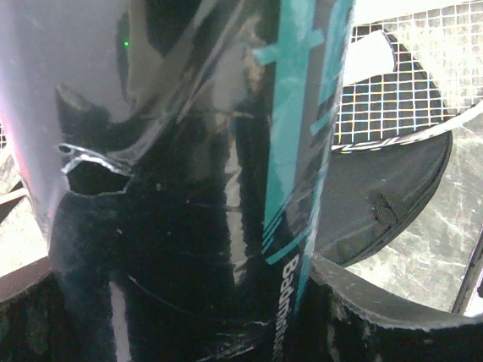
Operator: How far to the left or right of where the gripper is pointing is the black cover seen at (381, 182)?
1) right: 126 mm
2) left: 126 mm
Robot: 1) right: 126 mm
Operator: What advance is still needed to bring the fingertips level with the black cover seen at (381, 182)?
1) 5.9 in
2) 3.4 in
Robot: 2) 3.4 in
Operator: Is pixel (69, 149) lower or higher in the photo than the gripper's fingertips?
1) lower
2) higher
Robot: 2) higher
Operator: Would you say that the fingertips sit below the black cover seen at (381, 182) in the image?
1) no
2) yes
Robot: 2) yes
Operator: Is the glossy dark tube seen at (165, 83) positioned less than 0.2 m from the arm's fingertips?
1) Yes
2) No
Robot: 1) Yes
